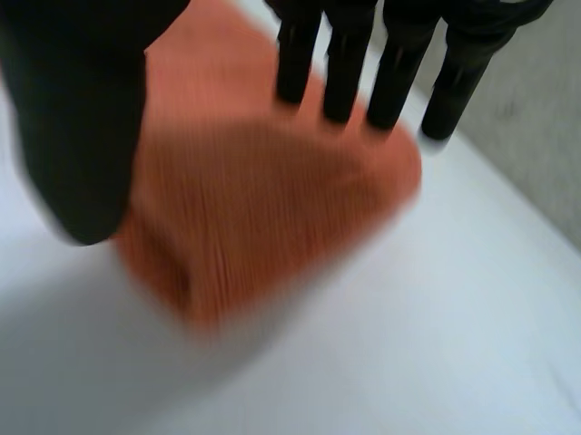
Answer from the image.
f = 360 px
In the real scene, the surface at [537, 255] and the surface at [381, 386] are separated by 13.8 inches, point to point.
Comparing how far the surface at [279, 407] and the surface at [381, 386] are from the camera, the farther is the surface at [381, 386].
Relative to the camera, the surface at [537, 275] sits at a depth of 14.4 inches.
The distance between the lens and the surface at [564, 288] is 15.2 inches.
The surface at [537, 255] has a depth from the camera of 16.2 inches.
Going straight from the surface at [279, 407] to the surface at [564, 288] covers 15.6 inches.
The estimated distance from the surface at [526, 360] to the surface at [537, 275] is 6.2 inches.
